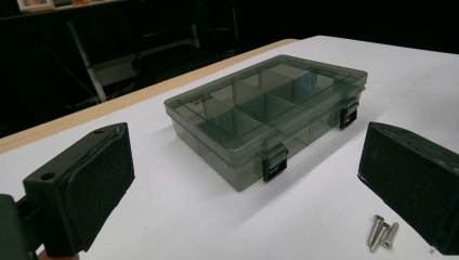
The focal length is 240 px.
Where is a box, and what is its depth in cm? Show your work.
Location: (256, 101)
Endpoints: (194, 149), (365, 82)
Apparent size = sqrt((365 - 194)**2 + (149 - 82)**2) = 184 px
True size ~ 20.5 cm
Distance from the camera = focal length * true size / apparent size = 240 * 20.5 / 184 = 26.7 cm
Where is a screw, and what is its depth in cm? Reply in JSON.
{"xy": [388, 241], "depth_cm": 15.9}
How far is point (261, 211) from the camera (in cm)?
19.2
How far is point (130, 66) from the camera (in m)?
1.52
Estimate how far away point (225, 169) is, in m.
0.21
